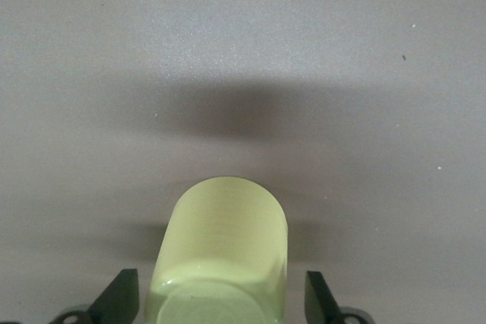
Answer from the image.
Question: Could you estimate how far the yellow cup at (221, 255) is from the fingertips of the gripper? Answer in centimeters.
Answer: Approx. 4.8 centimeters.

